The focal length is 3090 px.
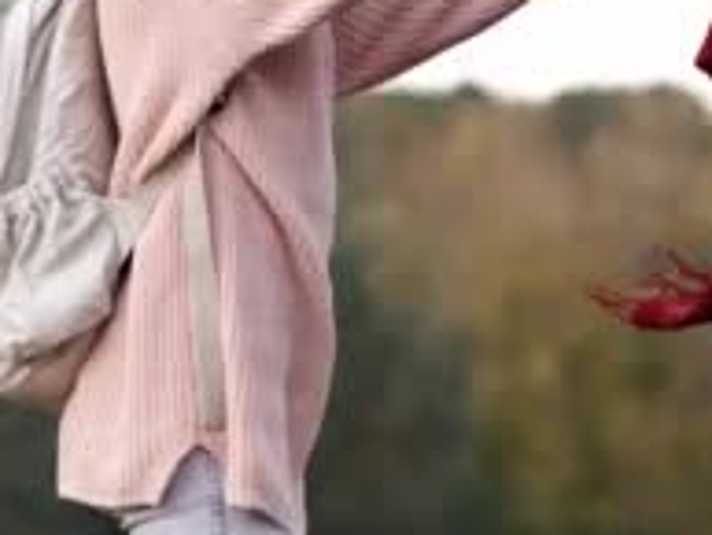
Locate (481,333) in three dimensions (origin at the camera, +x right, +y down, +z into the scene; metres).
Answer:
(1.80, 0.95, 44.35)

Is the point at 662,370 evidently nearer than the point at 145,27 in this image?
No

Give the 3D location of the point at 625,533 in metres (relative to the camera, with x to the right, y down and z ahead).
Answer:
(3.38, 3.33, 38.77)

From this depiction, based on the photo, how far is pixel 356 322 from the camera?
88.2 ft

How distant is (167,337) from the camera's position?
342cm

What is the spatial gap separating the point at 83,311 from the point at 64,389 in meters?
0.15

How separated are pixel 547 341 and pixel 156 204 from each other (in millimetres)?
40375

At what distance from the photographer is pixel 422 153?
5110 cm

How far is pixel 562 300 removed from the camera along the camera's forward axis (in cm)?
4380

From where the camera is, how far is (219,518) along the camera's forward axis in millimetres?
3361

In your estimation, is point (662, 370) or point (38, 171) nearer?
point (38, 171)

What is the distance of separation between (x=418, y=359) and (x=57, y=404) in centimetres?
2463

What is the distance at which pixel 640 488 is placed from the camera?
41950 millimetres

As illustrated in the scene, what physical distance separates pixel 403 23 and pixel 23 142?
1.56 ft

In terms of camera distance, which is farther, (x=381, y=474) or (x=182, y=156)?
(x=381, y=474)

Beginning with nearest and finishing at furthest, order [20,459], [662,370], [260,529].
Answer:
1. [260,529]
2. [20,459]
3. [662,370]

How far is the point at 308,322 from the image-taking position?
350 cm

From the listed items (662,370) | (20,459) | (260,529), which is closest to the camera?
(260,529)

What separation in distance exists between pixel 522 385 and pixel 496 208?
18.3 feet

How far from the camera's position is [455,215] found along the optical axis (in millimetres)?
49044

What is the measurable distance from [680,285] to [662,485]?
38.5 meters

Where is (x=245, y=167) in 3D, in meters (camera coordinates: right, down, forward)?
(-0.12, -0.11, 3.43)

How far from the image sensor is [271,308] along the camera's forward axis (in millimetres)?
3426
